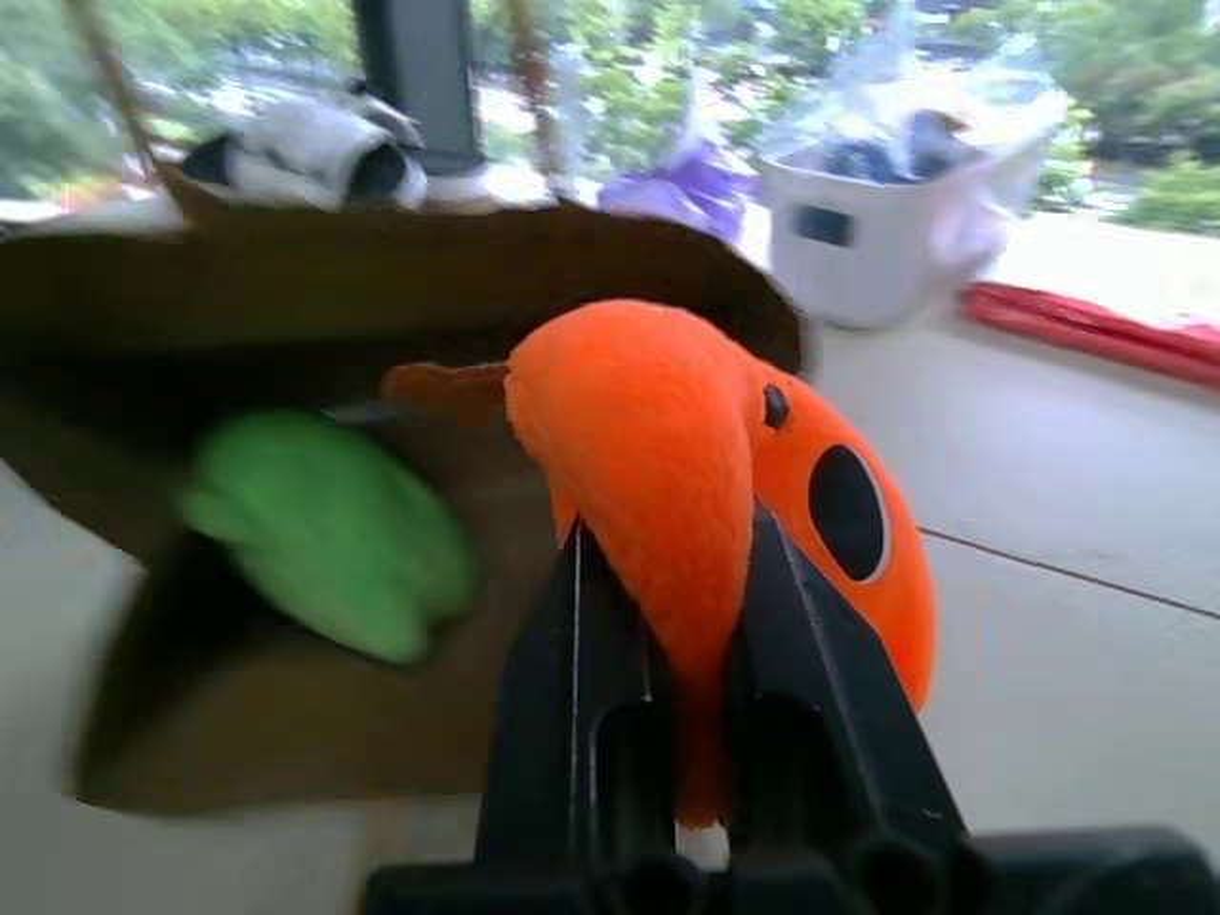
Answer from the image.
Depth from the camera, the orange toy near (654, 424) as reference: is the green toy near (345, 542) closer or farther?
farther

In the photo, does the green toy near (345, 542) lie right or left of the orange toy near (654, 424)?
left

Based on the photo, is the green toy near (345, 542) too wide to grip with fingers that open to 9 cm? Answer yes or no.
no

